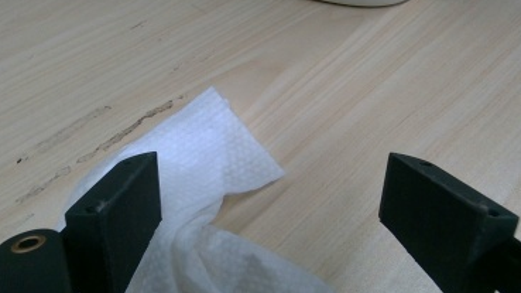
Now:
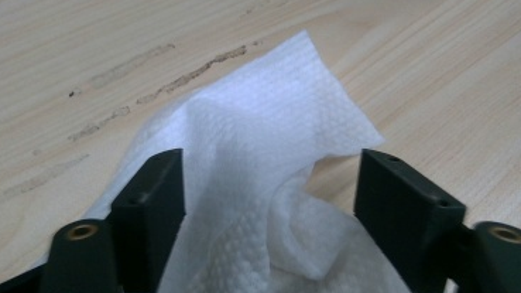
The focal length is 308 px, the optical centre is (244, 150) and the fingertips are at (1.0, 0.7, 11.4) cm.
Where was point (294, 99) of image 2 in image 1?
[207, 146]
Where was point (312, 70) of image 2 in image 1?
[223, 118]
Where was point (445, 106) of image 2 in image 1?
[342, 135]
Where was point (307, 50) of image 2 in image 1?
[216, 102]
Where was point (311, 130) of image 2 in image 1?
[220, 172]
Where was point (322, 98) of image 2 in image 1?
[231, 142]
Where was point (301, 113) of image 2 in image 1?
[212, 158]
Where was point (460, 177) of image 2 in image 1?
[354, 196]
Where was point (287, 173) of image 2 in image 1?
[188, 213]
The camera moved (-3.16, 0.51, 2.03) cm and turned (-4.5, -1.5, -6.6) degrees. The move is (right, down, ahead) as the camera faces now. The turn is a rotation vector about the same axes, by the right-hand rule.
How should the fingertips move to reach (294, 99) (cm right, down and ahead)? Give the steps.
Same point in image 1: (207, 146)
Lens distortion: small
Corrected for the turn = (207, 146) rotated by (4.5, 1.5, 6.6) degrees = (217, 118)
Parallax in x = 217 - 294 = -77 px
Pixels from centre = 217 - 244 = -27 px
Depth = (focal length * move right - pixels from centre * move ahead) / parallax = (308 * (-3.16) - (-27) * 2.03) / (-77) = (-973.28 - (-54.81)) / (-77) = -918.47 / (-77) = 11.9 cm
Right of the camera = (x - centre x) * depth / focal length = (294 - 244) * 11.9 / 308 = 1.9 cm
Down from the camera = (y - centre y) * depth / focal length = (99 - 150) * 11.9 / 308 = -2.0 cm
From the fingertips = (right, down, depth) - fingertips = (1.9, -2.0, 11.9) - (1.0, 0.7, 11.4) = (0.9, -2.7, 0.5) cm
Between the fingers? no
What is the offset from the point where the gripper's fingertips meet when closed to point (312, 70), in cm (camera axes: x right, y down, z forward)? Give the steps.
Same point in image 1: (223, 118)
Lens distortion: small
Corrected for the turn = (223, 118) rotated by (4.5, 1.5, 6.6) degrees = (236, 92)
Parallax in x = 236 - 312 = -76 px
Pixels from centre = 236 - 244 = -8 px
Depth = (focal length * move right - pixels from centre * move ahead) / parallax = (308 * (-3.16) - (-8) * 2.03) / (-76) = (-973.28 - (-16.24)) / (-76) = -957.04 / (-76) = 12.6 cm
Right of the camera = (x - centre x) * depth / focal length = (312 - 244) * 12.6 / 308 = 2.8 cm
Down from the camera = (y - centre y) * depth / focal length = (70 - 150) * 12.6 / 308 = -3.3 cm
From the fingertips = (right, down, depth) - fingertips = (2.8, -3.3, 12.6) - (1.0, 0.7, 11.4) = (1.8, -4.0, 1.2) cm
Between the fingers? no
